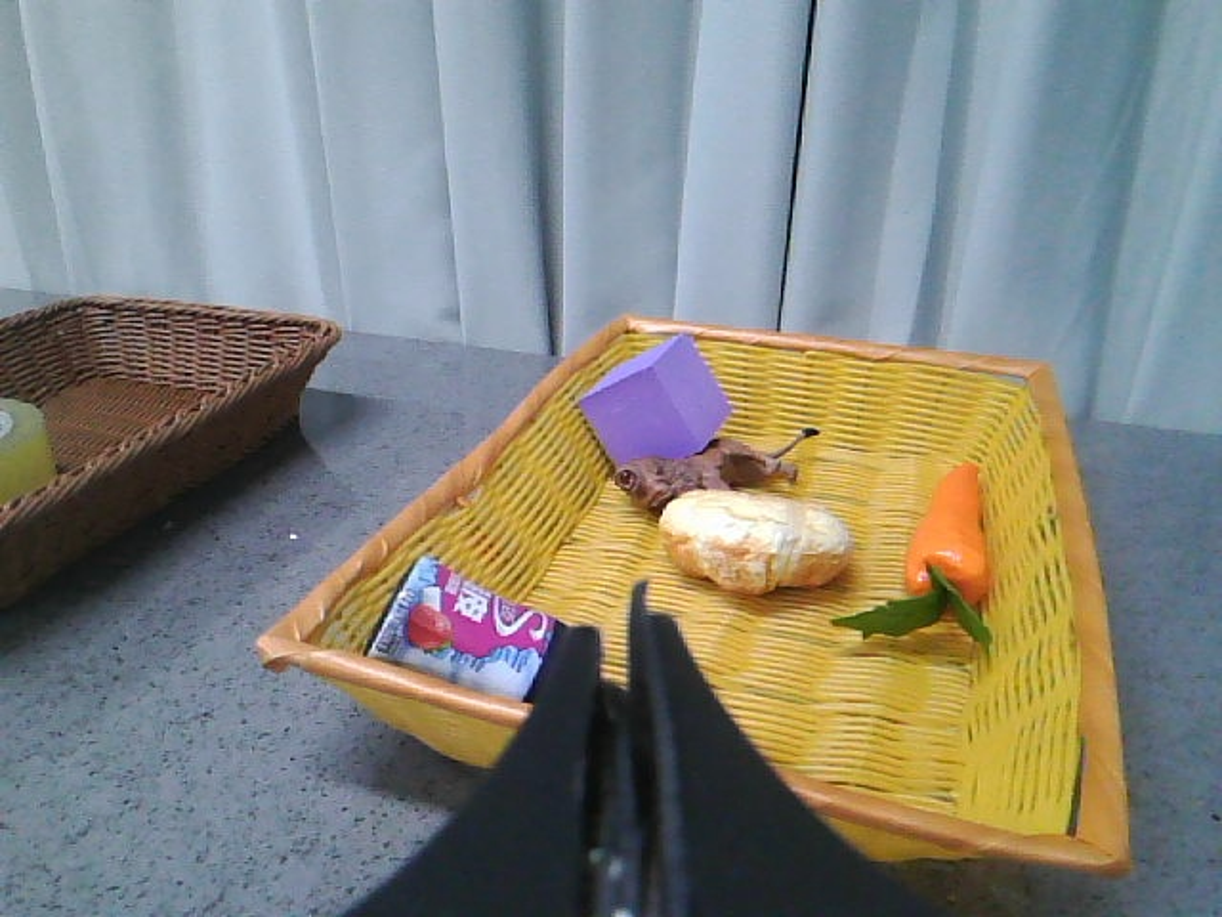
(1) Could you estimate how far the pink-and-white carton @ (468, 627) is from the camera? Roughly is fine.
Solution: about 36 centimeters
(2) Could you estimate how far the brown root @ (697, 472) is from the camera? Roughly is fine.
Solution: about 53 centimeters
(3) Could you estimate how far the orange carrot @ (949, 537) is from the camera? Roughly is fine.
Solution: about 46 centimeters
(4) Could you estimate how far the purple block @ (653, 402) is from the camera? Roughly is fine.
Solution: about 54 centimeters
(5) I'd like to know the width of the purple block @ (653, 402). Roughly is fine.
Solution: about 8 centimeters
